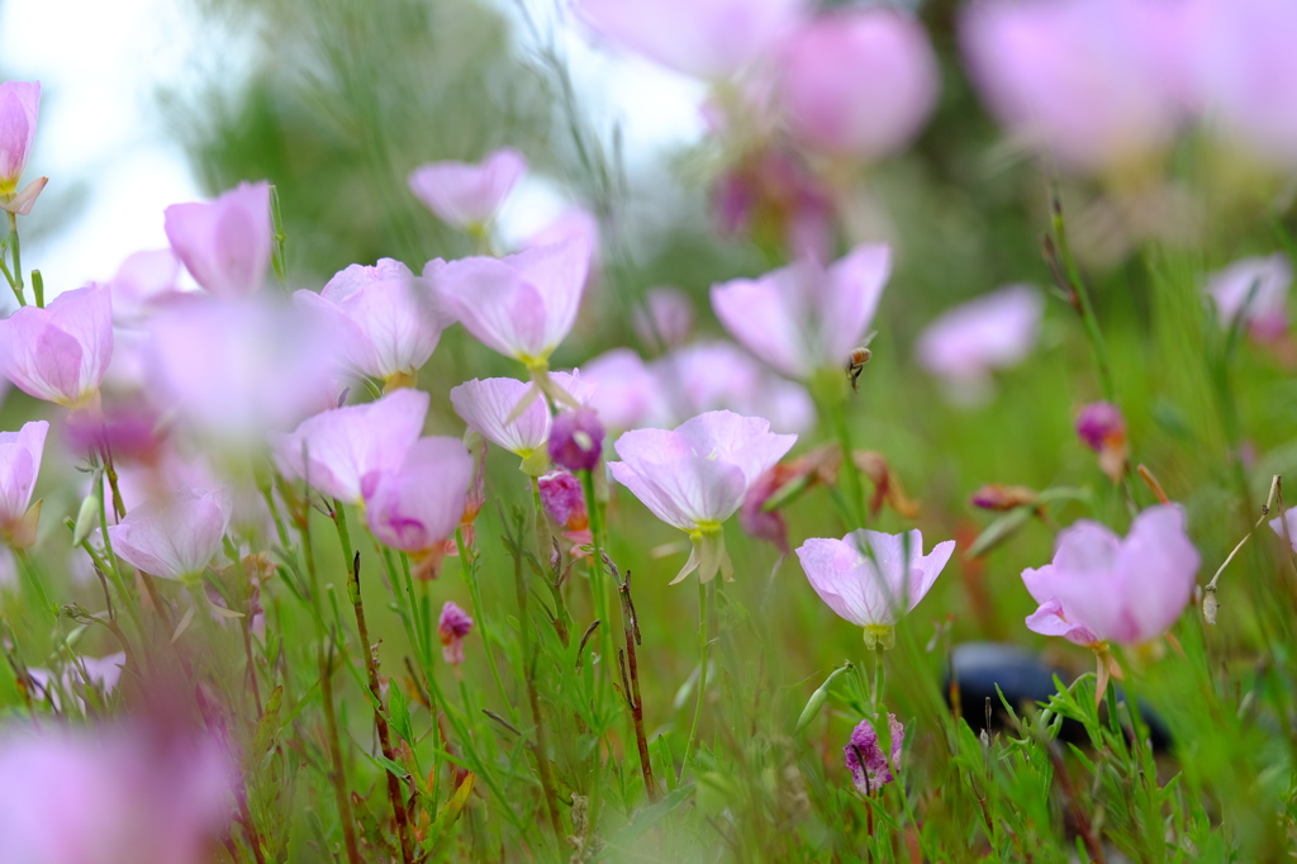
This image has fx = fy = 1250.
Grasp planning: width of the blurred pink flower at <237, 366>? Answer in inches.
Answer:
1.9
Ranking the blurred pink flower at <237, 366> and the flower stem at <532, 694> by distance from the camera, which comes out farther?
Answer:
flower stem
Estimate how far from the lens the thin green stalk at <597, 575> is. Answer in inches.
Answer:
15.6
